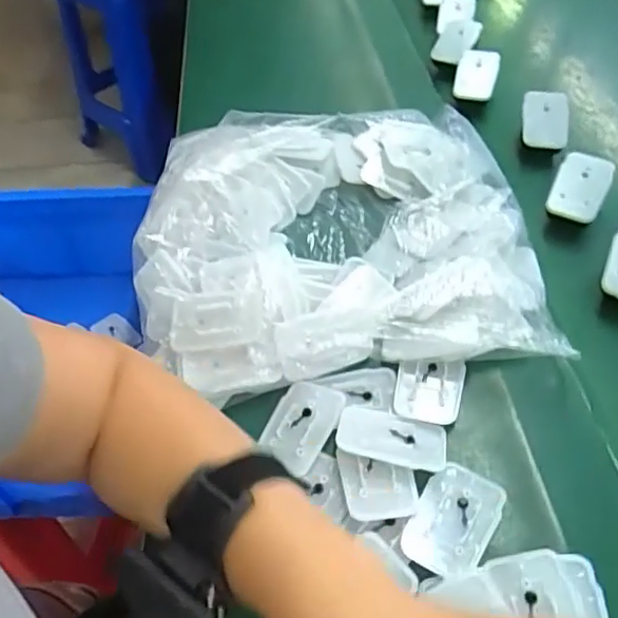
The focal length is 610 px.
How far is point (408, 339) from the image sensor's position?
0.42 meters

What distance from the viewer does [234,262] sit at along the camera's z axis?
0.47 m

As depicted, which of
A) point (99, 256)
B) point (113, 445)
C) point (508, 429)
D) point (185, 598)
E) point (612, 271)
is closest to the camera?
point (185, 598)

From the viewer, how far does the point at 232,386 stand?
0.43m

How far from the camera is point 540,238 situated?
1.781 feet

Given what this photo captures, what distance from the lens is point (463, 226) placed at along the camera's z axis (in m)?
0.48

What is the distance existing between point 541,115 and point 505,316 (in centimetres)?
25.2

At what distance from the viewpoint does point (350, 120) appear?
58.5 centimetres

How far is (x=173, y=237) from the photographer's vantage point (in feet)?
1.61

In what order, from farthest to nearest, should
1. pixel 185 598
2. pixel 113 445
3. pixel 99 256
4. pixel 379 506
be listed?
1. pixel 99 256
2. pixel 379 506
3. pixel 113 445
4. pixel 185 598

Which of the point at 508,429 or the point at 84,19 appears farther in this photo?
the point at 84,19

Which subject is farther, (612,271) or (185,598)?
(612,271)

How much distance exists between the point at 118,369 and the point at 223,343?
4.42 inches

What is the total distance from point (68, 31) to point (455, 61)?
1209 millimetres

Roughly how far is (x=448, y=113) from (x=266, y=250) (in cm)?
18.3

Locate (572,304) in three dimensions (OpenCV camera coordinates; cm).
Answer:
(21.2, -0.4, 49.2)

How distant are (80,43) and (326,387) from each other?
4.770ft

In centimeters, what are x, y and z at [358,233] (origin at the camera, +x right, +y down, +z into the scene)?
(4.3, -6.6, 53.5)

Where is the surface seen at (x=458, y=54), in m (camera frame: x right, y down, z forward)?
(0.167, -0.284, 0.682)

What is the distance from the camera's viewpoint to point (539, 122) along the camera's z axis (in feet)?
1.93

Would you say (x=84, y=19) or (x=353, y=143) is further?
(x=84, y=19)

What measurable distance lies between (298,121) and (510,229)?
21.8 cm

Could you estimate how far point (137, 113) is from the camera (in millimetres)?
1523
